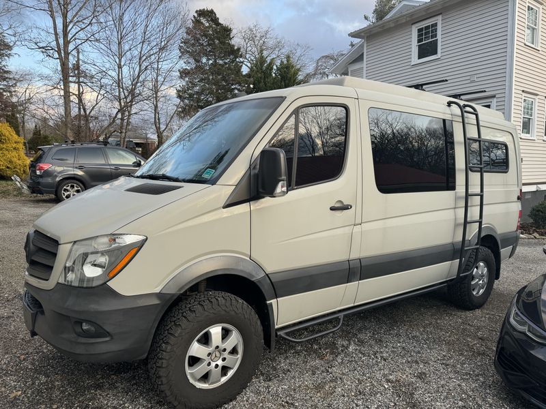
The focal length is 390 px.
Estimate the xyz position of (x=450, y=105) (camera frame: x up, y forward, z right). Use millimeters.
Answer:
(1044, 4090, 1862)

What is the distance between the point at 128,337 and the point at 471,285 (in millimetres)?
3688

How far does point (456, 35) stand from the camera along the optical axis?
13.5 metres

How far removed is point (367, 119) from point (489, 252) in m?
2.41

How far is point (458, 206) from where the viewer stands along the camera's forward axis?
156 inches

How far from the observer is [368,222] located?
127 inches

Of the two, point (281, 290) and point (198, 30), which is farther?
point (198, 30)

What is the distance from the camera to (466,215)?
3.92 meters

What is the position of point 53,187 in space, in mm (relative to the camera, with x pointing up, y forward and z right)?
(459, 10688, -6027)

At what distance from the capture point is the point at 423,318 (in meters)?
4.20

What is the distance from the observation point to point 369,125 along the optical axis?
3.28m

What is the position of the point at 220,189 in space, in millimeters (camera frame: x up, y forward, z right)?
(95, 2516, -338)

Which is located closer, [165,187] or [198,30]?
[165,187]

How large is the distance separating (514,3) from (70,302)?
14762 mm

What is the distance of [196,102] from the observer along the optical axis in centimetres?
2731

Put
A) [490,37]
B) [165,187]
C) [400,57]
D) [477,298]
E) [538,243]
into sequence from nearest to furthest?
[165,187], [477,298], [538,243], [490,37], [400,57]

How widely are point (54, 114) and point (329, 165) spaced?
62.2 ft

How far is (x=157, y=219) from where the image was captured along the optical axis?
232cm

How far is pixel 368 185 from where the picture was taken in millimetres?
3189

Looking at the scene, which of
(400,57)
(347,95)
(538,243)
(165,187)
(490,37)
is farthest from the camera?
(400,57)

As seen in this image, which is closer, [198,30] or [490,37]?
[490,37]

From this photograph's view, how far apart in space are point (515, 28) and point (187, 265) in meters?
13.9

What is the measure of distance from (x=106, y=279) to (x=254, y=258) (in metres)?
0.93
